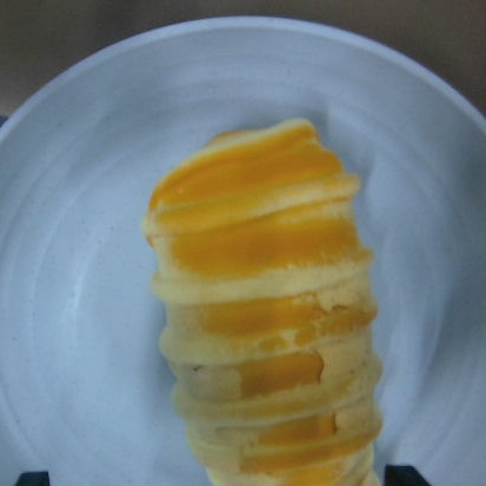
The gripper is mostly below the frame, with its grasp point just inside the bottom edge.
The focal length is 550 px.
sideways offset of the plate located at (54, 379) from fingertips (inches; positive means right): -2.2
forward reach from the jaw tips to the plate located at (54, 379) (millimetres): 44
